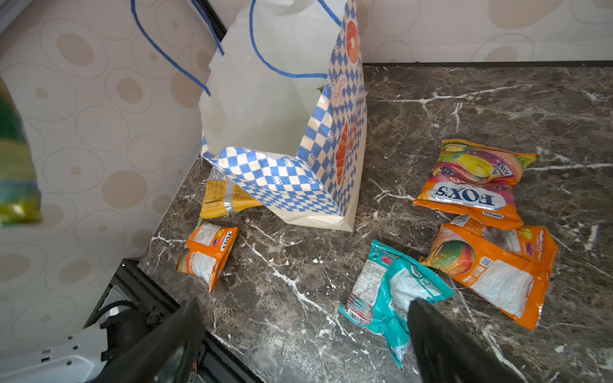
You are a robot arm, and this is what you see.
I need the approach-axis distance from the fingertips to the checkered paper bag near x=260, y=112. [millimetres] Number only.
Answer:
332
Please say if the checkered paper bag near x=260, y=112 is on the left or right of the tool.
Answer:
left
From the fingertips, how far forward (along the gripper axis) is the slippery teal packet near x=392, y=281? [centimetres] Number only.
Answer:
18.3
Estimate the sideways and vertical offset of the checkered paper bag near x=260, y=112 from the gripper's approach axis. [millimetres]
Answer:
left 82 and up 33
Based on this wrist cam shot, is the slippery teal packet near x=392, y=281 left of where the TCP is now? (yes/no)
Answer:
No
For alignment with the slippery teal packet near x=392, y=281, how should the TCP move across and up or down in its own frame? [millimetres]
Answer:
right 137 and down 186
